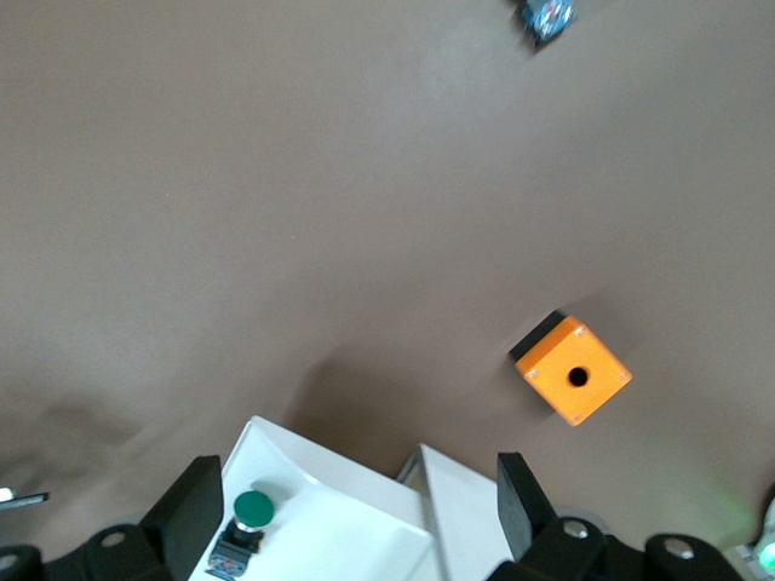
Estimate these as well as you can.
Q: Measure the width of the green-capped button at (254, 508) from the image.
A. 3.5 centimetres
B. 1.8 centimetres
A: A
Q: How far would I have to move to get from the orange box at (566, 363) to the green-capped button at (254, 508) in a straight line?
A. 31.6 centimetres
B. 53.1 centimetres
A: A
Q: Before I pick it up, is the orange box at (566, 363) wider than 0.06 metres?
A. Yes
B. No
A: A
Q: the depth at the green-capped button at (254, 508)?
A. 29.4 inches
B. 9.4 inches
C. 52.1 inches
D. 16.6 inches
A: D
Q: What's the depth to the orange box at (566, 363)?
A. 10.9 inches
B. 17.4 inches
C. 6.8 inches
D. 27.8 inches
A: B
